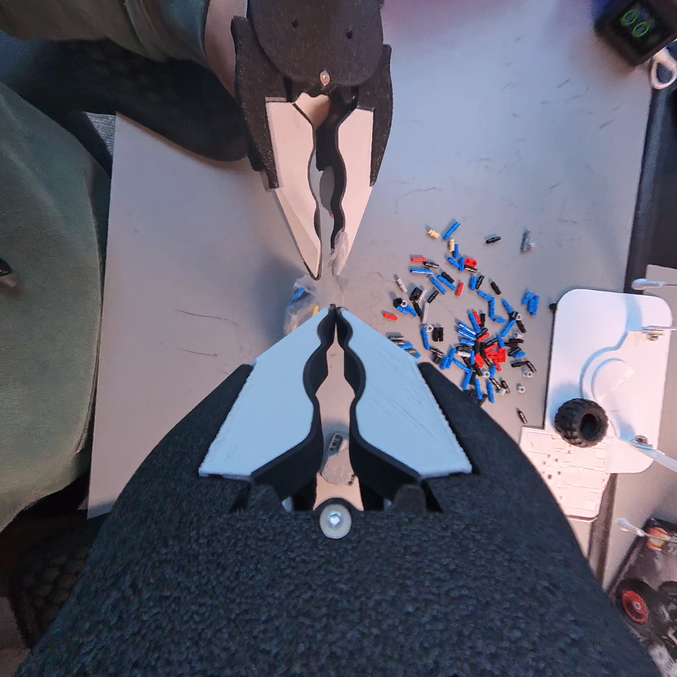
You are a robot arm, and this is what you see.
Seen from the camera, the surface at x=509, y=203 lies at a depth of 12.8 in.
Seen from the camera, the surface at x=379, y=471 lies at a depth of 2.7 in.
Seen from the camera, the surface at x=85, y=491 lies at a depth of 11.7 in.
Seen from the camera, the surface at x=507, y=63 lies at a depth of 12.4 in.
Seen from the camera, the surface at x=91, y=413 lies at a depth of 10.8 in.
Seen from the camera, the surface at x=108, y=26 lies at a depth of 8.3 in.
